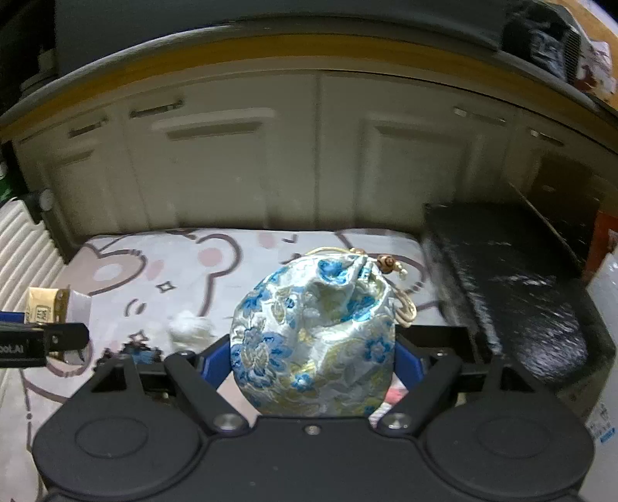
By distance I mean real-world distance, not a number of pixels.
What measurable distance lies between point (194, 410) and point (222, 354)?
52mm

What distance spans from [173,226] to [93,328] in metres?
0.270

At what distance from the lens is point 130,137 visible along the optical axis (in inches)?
15.93

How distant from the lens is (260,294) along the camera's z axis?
4.73 inches

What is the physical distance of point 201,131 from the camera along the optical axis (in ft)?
1.360

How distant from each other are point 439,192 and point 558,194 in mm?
316

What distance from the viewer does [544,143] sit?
0.390 m

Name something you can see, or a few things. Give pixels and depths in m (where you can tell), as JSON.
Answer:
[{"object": "tissue pack", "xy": [44, 305]}, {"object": "blue-and-white floral drawstring pouch", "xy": [313, 336], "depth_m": 0.108}, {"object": "black box", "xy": [514, 293], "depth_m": 0.322}]

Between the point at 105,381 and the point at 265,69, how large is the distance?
42.7cm

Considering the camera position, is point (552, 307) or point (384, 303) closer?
point (384, 303)

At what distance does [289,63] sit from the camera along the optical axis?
33.4cm

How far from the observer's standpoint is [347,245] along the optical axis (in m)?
0.503

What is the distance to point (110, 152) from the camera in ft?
1.372

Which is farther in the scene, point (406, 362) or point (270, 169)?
point (270, 169)

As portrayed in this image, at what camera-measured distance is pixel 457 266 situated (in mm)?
372

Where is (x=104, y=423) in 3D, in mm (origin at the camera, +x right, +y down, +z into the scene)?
(-47, 34, 45)

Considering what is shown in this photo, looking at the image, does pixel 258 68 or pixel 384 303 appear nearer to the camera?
pixel 384 303

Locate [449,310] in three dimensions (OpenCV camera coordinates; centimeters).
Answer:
(19.3, 5.8, 38.3)
